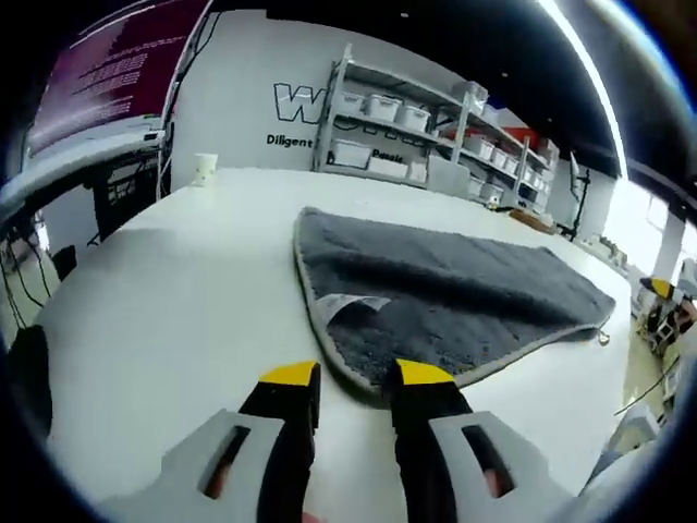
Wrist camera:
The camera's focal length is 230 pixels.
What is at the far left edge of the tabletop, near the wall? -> A white paper cup
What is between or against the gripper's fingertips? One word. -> Cloth
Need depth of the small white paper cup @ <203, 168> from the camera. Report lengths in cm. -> roughly 46.8cm
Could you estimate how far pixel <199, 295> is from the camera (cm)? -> roughly 15.7cm
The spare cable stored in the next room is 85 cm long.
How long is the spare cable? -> The spare cable is 85 cm long.
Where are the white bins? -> On the metal shelves
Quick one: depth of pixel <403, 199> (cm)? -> roughly 71.4cm
